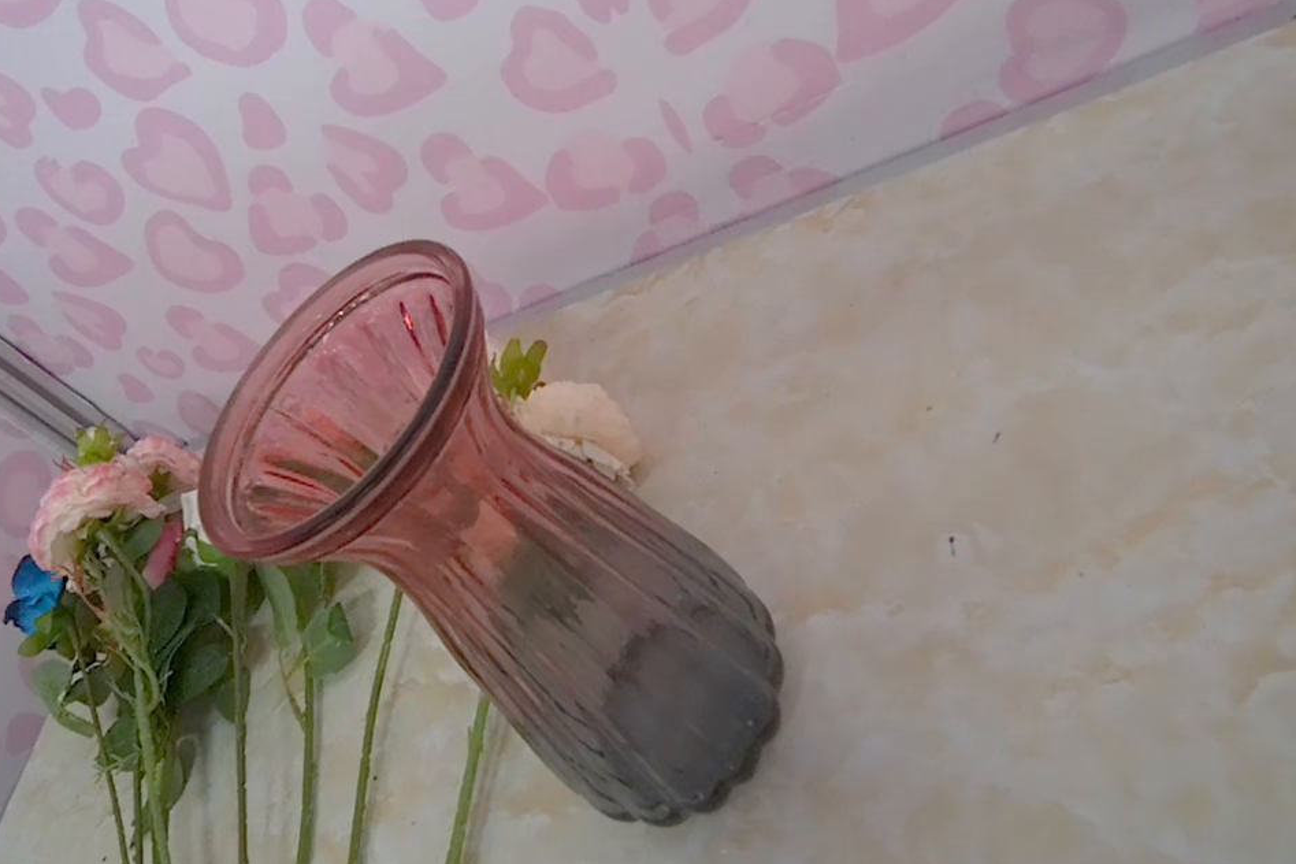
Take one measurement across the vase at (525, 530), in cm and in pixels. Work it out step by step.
Actual size ≈ 21.8 cm
Endpoints: (263, 349), (778, 704)
Apparent size = √((778 − 263)² + (704 − 349)²) = 625 px
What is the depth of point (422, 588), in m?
0.27
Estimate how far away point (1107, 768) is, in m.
0.29
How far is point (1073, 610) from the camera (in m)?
0.32
